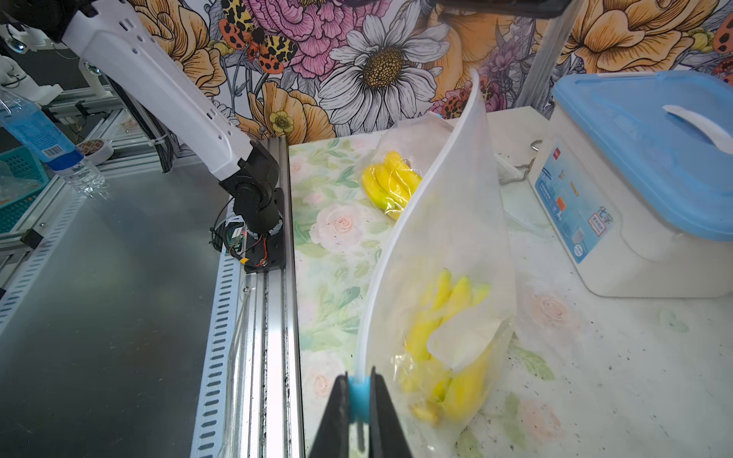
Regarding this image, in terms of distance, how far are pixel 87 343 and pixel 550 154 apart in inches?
32.03

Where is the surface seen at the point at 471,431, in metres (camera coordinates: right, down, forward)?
(0.132, 0.211, 0.302)

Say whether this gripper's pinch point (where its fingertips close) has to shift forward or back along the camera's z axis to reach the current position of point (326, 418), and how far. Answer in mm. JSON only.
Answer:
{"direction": "back", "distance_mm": 24}

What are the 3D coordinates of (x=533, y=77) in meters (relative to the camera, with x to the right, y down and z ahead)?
(0.475, -0.412, 0.698)

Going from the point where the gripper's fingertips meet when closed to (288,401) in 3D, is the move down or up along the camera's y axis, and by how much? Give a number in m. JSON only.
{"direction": "down", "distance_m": 0.145}

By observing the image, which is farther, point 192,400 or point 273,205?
point 273,205

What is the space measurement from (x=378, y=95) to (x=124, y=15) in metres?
0.51

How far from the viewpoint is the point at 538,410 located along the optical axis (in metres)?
0.31

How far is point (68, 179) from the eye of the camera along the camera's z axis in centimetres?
55.8

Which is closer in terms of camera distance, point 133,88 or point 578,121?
point 133,88

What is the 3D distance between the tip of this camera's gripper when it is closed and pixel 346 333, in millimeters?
295

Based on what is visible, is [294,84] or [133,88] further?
[294,84]

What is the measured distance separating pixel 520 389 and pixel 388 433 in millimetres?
351

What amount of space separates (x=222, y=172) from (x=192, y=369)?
0.858ft

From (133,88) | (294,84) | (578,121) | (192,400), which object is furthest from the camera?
(294,84)

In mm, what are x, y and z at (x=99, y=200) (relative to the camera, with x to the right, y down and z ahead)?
(-586, -83, 576)

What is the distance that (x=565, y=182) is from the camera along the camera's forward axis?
0.42 m

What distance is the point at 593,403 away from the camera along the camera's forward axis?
0.31 metres

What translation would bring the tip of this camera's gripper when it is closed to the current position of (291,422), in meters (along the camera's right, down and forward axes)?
(-0.086, 0.161, 0.223)

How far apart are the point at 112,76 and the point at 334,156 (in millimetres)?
403

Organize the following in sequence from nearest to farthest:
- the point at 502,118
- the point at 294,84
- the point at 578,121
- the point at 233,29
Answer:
the point at 578,121 < the point at 233,29 < the point at 294,84 < the point at 502,118

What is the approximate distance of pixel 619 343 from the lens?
35.2 cm

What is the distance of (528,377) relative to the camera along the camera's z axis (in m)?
0.33

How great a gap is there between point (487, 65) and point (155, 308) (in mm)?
881

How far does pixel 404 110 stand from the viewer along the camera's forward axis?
2.316 ft

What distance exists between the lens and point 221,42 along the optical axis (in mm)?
529

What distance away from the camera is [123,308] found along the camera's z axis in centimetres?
41.9
